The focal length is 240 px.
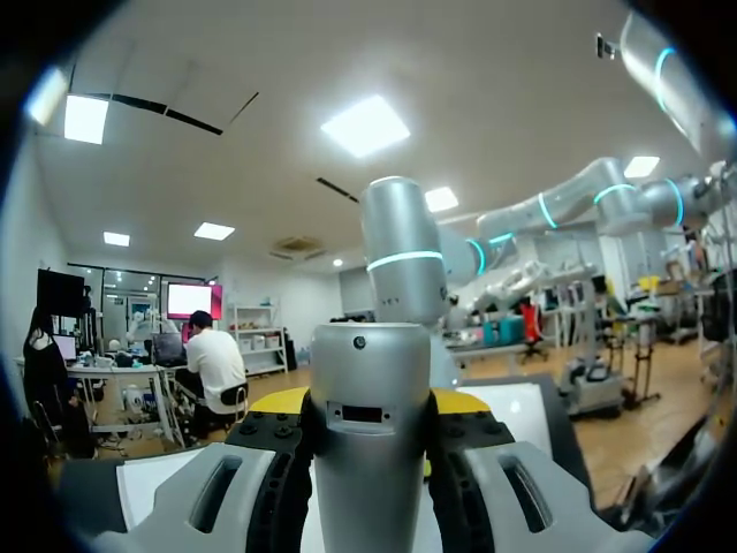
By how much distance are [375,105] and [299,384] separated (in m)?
4.043

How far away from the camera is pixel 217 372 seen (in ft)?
4.202

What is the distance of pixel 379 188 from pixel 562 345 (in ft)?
16.835

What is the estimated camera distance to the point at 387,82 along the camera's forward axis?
1330 mm

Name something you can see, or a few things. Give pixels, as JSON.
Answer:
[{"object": "grey cylindrical probe", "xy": [371, 426]}]

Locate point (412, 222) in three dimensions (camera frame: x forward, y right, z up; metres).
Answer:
(0.284, 0.046, 0.075)

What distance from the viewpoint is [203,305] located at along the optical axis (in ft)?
6.465

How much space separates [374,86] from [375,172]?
1.212 m

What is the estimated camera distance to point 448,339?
1880 mm

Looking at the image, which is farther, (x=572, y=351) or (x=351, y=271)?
(x=351, y=271)

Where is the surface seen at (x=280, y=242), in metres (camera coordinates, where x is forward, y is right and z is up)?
(4.288, -1.762, 0.800)

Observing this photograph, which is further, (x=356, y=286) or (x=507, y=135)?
(x=356, y=286)

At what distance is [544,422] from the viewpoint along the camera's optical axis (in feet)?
1.167

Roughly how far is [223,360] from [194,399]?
0.398 meters

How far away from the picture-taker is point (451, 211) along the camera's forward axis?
3.729 m

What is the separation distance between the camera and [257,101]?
129.1 centimetres

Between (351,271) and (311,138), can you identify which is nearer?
(311,138)

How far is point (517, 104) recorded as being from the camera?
141.3 cm
